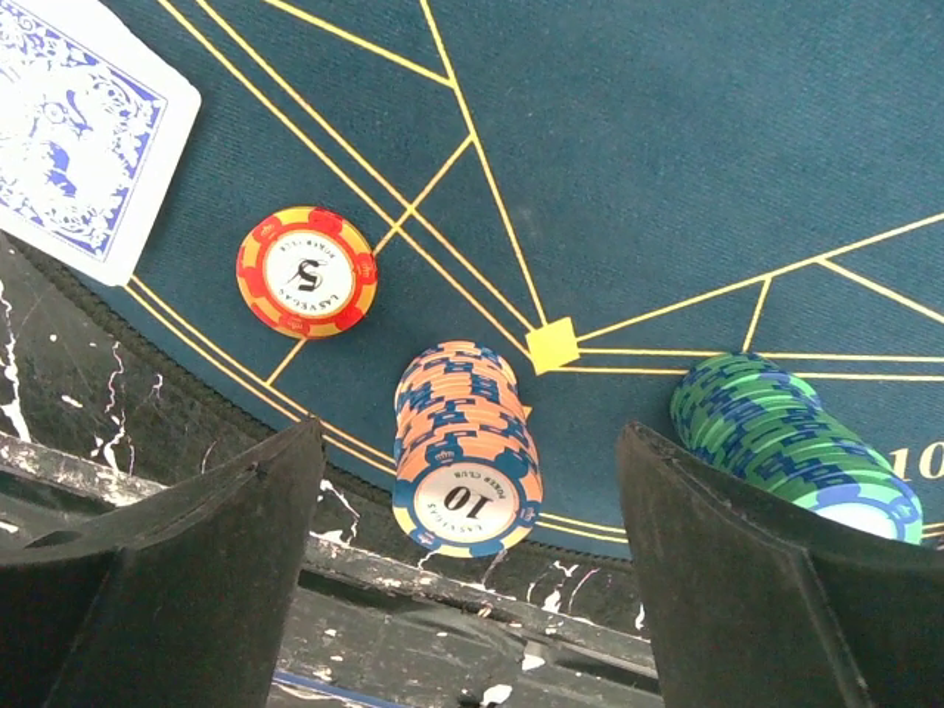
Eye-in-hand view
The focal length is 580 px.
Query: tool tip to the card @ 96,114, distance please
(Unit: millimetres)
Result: 126
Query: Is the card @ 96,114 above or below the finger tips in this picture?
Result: above
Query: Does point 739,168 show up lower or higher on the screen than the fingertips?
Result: higher
